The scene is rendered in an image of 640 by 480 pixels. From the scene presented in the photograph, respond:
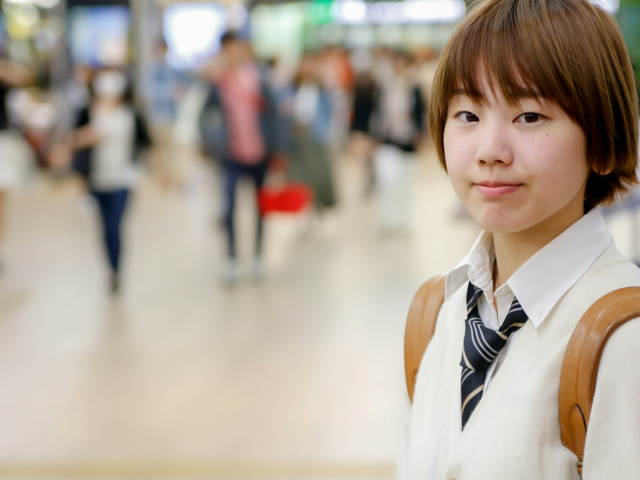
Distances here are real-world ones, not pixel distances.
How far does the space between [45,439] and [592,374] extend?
340 cm

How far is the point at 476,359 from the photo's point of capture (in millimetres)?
1090

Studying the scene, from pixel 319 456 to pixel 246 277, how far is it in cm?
394

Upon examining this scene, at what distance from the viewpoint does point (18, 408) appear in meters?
4.30

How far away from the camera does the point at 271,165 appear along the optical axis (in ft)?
25.8

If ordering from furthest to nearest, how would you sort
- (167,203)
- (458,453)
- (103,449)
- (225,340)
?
(167,203), (225,340), (103,449), (458,453)

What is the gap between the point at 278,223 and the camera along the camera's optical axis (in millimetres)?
10480

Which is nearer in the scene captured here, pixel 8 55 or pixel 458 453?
pixel 458 453

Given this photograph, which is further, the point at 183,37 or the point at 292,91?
the point at 183,37

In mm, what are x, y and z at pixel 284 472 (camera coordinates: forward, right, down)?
(3514, -144, 951)

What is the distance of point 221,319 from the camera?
19.8 feet

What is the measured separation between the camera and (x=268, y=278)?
747 cm

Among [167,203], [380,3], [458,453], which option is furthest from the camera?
[380,3]

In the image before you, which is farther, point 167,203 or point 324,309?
point 167,203

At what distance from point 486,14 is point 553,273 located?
321 mm

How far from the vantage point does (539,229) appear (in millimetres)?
1093

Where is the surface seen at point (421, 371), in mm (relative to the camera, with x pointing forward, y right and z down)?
(1232, 144, 188)

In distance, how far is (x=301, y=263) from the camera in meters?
8.05

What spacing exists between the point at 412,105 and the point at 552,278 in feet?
30.0

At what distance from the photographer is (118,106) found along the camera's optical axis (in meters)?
6.95

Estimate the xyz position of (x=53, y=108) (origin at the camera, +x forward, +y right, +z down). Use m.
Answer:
(15.71, -4.92, -2.44)

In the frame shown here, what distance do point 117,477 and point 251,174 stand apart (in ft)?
14.5

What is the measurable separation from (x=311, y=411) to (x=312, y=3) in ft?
64.6
